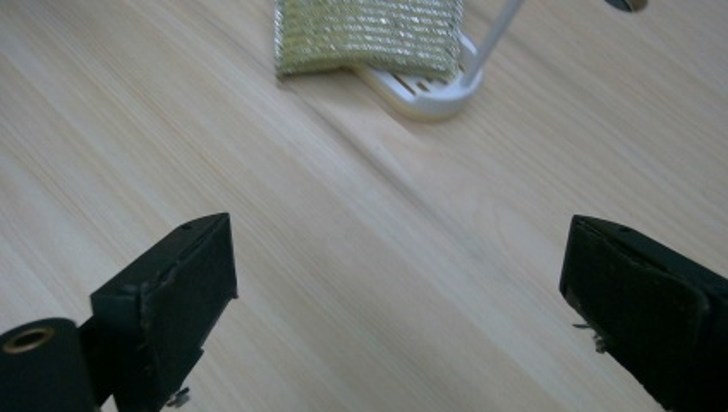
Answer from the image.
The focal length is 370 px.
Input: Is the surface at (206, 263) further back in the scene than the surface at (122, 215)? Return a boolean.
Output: False
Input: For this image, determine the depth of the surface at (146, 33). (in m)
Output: 0.257m.
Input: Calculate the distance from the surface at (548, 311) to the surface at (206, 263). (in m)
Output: 0.210m.
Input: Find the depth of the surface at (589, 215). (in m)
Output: 0.249m.
